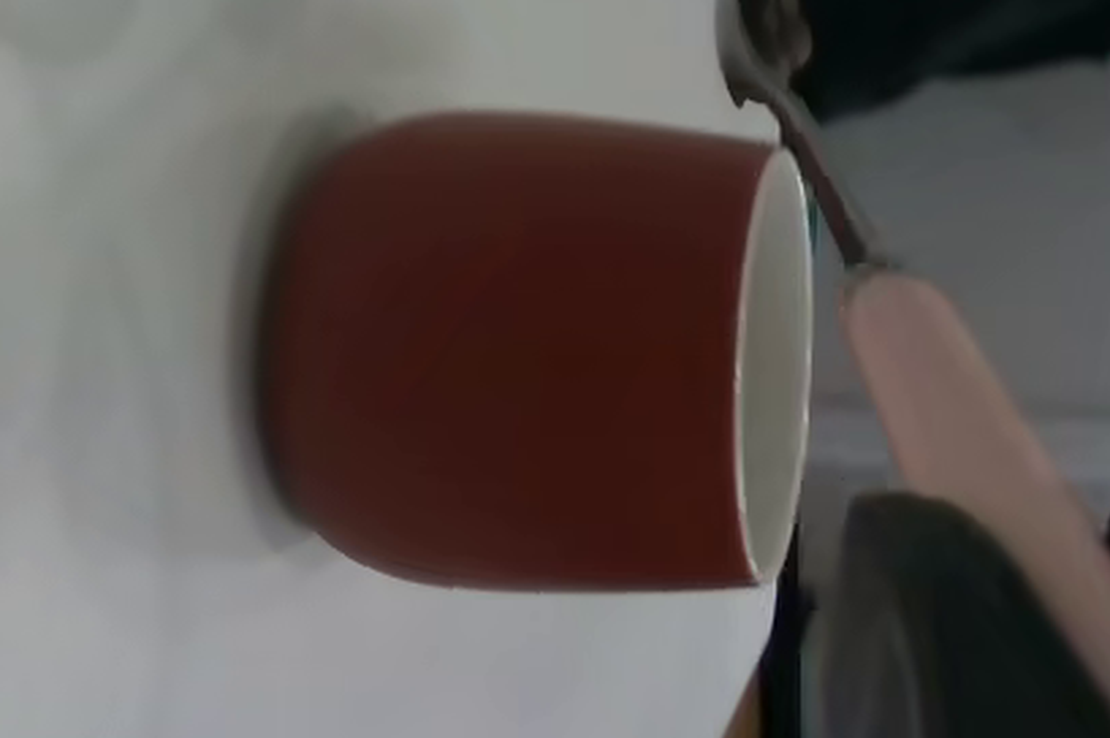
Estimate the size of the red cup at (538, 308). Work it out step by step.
Actual span ≈ 8.6 cm
Endpoints: (522, 587), (550, 118)
Span in the image = √((550 - 522)² + (587 - 118)²) = 470 px
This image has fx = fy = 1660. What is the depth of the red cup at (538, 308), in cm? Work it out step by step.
Distance from the camera = focal length · actual span / span in the image = 1660 · 8.6 / 470 = 30.4 cm
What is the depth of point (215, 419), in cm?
29.6
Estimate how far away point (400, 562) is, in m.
0.30
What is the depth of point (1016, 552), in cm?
11.2
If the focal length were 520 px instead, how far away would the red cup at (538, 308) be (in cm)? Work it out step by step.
Distance from the camera = focal length · actual span / span in the image = 520 · 8.6 / 470 = 9.5 cm
